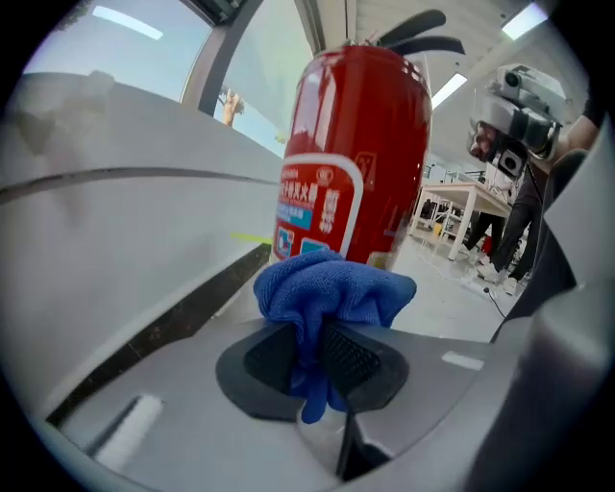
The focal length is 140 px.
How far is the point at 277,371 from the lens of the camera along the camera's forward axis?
70 millimetres

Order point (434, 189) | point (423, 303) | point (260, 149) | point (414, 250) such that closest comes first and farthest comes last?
point (260, 149) < point (423, 303) < point (414, 250) < point (434, 189)

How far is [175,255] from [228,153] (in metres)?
0.206

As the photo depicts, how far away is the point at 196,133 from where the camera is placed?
15.2 centimetres

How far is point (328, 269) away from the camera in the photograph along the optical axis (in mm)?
91

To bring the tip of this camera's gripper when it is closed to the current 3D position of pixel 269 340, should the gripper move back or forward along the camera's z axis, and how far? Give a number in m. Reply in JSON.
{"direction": "back", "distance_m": 0.042}

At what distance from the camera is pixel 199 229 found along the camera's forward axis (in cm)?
22.6

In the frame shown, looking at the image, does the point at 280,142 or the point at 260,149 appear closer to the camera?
the point at 260,149

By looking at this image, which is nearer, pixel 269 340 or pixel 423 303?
pixel 269 340

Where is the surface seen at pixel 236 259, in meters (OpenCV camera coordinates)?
(-0.178, 0.043, 0.356)

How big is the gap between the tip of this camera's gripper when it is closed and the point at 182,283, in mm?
241

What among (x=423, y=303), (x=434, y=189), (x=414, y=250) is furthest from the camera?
(x=434, y=189)

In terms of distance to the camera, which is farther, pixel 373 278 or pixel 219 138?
pixel 219 138

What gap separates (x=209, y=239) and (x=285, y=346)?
259 mm

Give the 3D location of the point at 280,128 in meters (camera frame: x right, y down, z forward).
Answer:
(-0.212, -0.966, 1.016)

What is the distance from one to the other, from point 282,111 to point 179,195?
51.15 inches

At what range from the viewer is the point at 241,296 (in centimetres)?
35.5

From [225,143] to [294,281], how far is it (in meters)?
0.280

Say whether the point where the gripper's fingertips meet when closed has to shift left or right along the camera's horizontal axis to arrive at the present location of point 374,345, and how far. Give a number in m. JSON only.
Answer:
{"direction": "right", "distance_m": 0.025}

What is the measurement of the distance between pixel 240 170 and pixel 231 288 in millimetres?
289

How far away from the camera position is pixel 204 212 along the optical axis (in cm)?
22.7

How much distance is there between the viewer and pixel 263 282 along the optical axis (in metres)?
0.094

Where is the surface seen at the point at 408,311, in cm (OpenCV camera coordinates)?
(32.4, 21.5, 37.4)

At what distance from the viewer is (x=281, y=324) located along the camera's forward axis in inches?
3.26

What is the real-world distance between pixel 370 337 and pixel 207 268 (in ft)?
1.005

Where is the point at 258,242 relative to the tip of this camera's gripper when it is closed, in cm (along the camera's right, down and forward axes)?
(-16.0, -5.7, 35.3)

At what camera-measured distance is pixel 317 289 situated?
0.290ft
